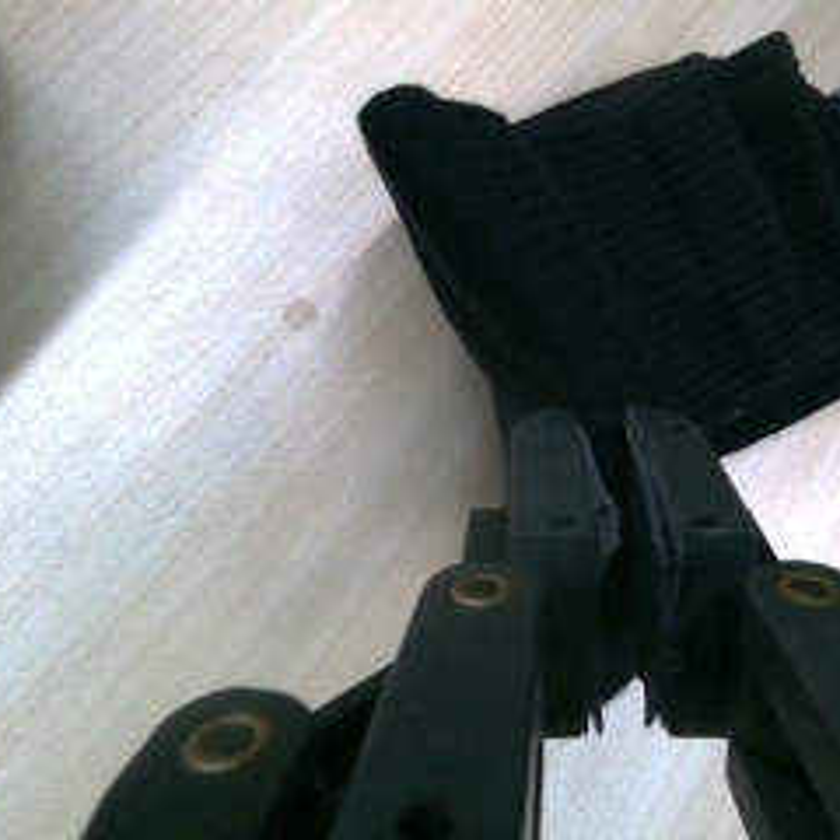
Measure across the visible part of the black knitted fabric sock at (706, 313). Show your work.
True span ≈ 8.0 cm
Opposite edges: (604, 89), (762, 437)
Apparent span = √((762 - 604)² + (437 - 89)²) = 382 px
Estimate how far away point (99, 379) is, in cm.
13.2
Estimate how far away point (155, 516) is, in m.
0.133
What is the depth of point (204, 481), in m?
0.136
